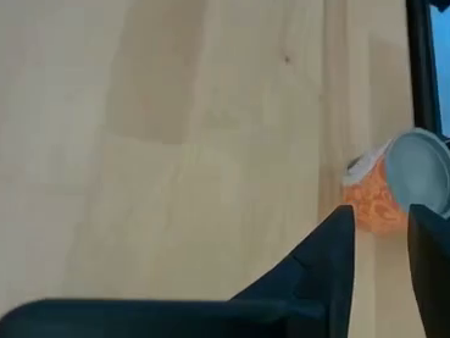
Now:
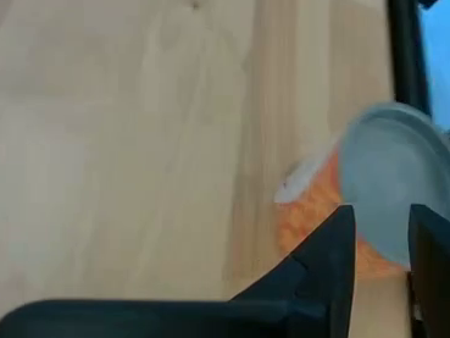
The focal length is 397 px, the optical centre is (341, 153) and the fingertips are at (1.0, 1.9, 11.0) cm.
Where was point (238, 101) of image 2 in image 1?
[317, 121]
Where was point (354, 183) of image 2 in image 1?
[392, 176]
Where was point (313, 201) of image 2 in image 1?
[370, 186]
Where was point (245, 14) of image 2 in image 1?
[316, 62]
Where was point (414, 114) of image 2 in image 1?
[427, 134]
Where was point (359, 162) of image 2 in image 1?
[395, 165]
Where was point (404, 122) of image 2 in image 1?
[422, 138]
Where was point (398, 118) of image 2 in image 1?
[418, 136]
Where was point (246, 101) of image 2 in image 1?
[322, 121]
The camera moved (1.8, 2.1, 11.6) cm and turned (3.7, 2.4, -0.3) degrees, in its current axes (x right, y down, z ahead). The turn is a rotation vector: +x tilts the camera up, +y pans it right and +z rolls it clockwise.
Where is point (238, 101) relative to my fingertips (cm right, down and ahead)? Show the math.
Same point in image 1: (317, 121)
Lens distortion: small
Corrected for the turn = (317, 121) rotated by (-3.7, -2.4, 0.3) degrees = (300, 146)
Shift in x = 300 - 238 = 62 px
Pixels from centre = 300 - 341 = -41 px
Depth = (focal length * move right - pixels from centre * move ahead) / shift = (397 * 1.8 - (-41) * 11.6) / 62 = (714.6 - (-475.6)) / 62 = 1190.2 / 62 = 19.2 cm
Right of the camera = (x - centre x) * depth / focal length = (238 - 341) * 19.2 / 397 = -5.0 cm
Down from the camera = (y - centre y) * depth / focal length = (101 - 153) * 19.2 / 397 = -2.5 cm
Offset = (right, down, depth) - fingertips = (-5.0, -2.5, 19.2) - (1.0, 1.9, 11.0) = (-6.0, -4.4, 8.2) cm
If I closed now, would that point be between the fingertips? no
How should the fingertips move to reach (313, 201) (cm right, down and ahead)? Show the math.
Same point in image 1: (370, 186)
Lens distortion: small
Corrected for the turn = (370, 186) rotated by (-3.7, -2.4, 0.3) degrees = (353, 212)
Shift in x = 353 - 313 = 40 px
Pixels from centre = 353 - 341 = 12 px
Depth = (focal length * move right - pixels from centre * move ahead) / shift = (397 * 1.8 - 12 * 11.6) / 40 = (714.6 - 139.2) / 40 = 575.4 / 40 = 14.4 cm
Right of the camera = (x - centre x) * depth / focal length = (313 - 341) * 14.4 / 397 = -1.0 cm
Down from the camera = (y - centre y) * depth / focal length = (201 - 153) * 14.4 / 397 = 1.7 cm
Offset = (right, down, depth) - fingertips = (-1.0, 1.7, 14.4) - (1.0, 1.9, 11.0) = (-2.0, -0.2, 3.4) cm
If I closed now, would that point be between the fingertips? no
